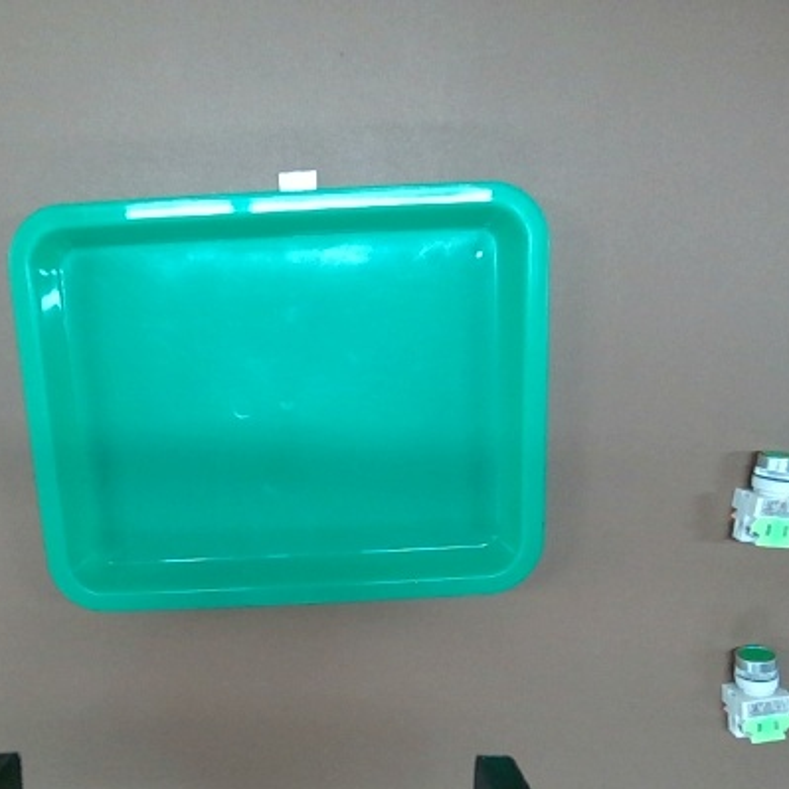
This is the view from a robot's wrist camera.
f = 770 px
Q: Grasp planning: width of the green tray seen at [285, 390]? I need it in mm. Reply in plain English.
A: Maybe 328 millimetres.
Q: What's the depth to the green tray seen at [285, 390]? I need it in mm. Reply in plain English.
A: Approximately 513 millimetres.
